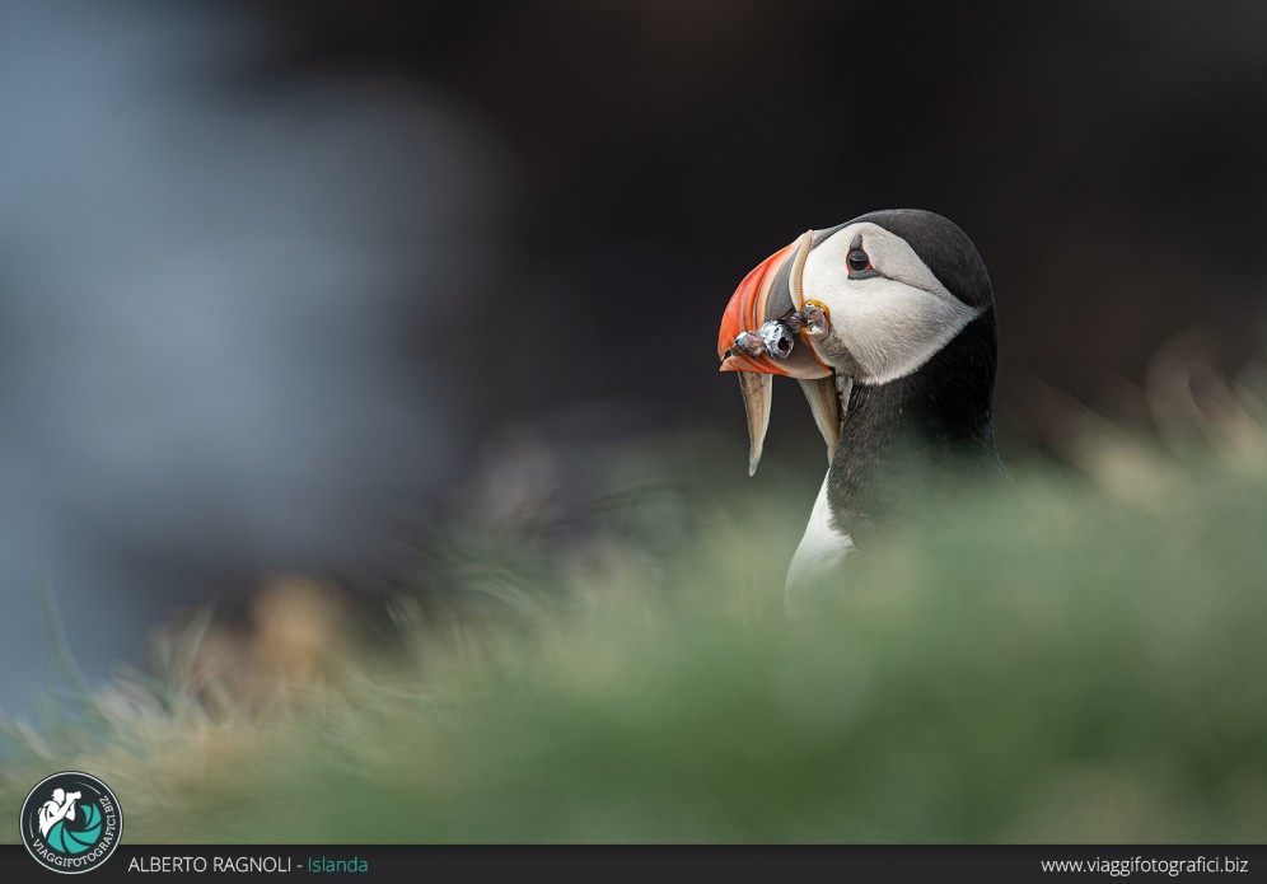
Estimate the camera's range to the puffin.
That's 0.657 m.
